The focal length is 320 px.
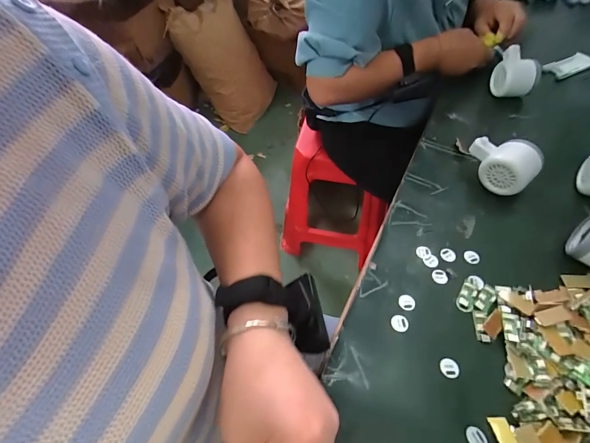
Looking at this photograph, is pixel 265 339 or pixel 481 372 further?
pixel 481 372

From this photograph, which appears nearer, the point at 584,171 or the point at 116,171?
the point at 116,171

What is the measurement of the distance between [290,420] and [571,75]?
86.0 centimetres

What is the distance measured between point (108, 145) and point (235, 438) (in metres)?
0.19

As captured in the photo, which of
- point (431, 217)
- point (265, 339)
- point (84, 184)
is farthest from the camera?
point (431, 217)

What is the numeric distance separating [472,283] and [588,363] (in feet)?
0.38

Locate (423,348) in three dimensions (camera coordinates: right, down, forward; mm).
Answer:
(128, 126, 320)

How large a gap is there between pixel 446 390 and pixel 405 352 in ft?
0.15

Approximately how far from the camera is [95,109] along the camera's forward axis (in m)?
0.18

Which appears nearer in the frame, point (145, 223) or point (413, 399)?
point (145, 223)

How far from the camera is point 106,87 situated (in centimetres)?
18.4

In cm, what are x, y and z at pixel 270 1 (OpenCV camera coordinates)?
(-11.8, -106.5, 152.0)

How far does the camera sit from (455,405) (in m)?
0.29

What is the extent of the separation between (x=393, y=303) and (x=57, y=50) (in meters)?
0.34

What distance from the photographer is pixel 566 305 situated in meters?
0.33

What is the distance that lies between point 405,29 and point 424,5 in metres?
0.10

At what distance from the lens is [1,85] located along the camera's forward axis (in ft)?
0.49

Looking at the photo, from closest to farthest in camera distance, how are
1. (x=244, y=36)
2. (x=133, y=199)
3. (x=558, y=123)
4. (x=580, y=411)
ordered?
(x=133, y=199) → (x=580, y=411) → (x=558, y=123) → (x=244, y=36)

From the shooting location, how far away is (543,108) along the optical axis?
23.65 inches

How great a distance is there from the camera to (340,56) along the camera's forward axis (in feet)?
1.77

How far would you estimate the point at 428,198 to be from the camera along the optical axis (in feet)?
1.43

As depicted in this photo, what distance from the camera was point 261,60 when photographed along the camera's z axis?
1.70 m

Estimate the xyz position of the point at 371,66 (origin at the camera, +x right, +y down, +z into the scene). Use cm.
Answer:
(13.9, -27.9, 56.4)
